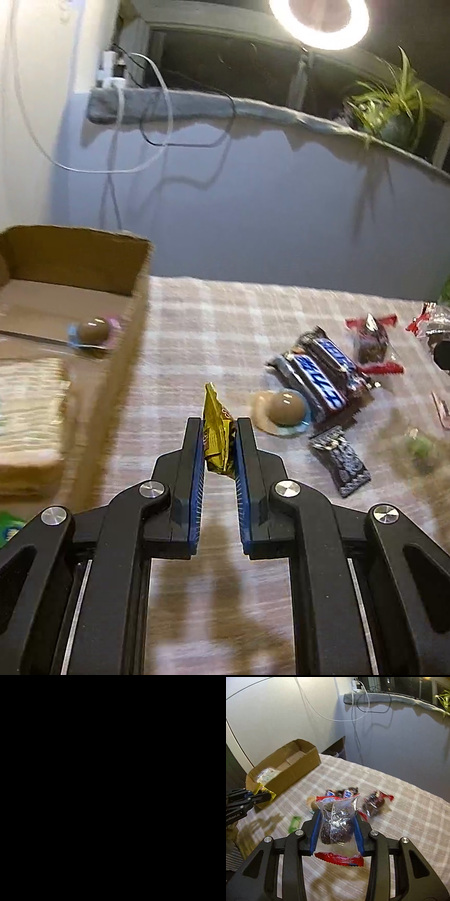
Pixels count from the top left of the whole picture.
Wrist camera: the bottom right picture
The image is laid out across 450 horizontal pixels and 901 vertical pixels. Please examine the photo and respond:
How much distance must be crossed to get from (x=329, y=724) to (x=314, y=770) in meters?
0.413

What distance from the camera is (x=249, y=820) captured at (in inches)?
9.37

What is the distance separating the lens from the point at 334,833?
9.6 centimetres

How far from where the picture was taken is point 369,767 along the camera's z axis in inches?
31.57

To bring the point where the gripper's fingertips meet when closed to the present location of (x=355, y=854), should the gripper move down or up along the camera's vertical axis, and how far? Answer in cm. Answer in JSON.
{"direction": "down", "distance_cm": 3.6}

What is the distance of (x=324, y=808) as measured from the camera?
0.116 m

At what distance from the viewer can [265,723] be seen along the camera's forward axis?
0.289 m

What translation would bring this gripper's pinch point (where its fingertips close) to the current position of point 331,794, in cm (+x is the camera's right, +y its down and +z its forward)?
(-1.1, -2.1, 9.9)

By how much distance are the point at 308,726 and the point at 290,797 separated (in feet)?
1.291

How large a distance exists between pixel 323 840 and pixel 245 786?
56.2 cm

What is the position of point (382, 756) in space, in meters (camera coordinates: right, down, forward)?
(0.303, -0.220, 0.655)

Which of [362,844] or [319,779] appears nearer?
[362,844]

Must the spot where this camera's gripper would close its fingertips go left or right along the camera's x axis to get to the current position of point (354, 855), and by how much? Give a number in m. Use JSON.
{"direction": "right", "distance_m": 0.019}

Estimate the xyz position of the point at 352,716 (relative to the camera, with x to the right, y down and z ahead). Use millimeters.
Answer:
(97, -467, 564)

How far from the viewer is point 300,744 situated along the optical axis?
0.385 m

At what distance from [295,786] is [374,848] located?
27.8 centimetres

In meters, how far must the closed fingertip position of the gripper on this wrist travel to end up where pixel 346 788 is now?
0.120

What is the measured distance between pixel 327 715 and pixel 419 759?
606 millimetres

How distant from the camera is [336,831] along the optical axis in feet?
0.316

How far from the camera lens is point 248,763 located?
299 mm

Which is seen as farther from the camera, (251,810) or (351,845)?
(251,810)

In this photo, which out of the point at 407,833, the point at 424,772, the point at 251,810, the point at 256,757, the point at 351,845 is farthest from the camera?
the point at 424,772

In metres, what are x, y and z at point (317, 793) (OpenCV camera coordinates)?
(-0.051, 0.012, 0.264)

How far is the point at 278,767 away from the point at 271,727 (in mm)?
178

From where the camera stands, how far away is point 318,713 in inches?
18.17

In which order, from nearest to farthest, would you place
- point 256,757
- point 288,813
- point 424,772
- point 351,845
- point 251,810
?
point 351,845 < point 288,813 < point 251,810 < point 256,757 < point 424,772

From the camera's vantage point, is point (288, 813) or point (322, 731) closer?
point (288, 813)
